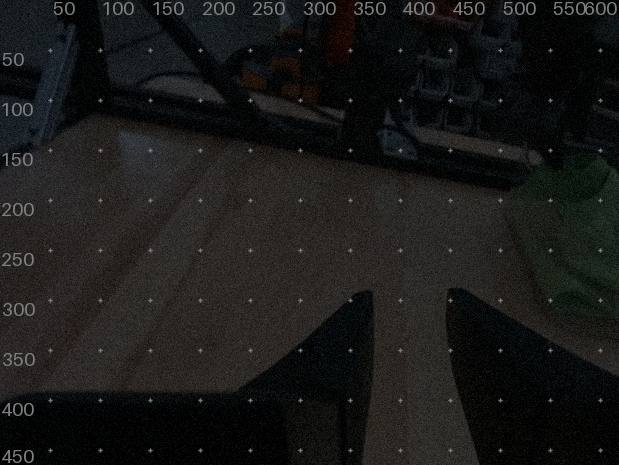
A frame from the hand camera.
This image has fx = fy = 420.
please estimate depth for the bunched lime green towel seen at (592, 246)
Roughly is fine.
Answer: 15 inches.
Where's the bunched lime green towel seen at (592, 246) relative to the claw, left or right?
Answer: Right.
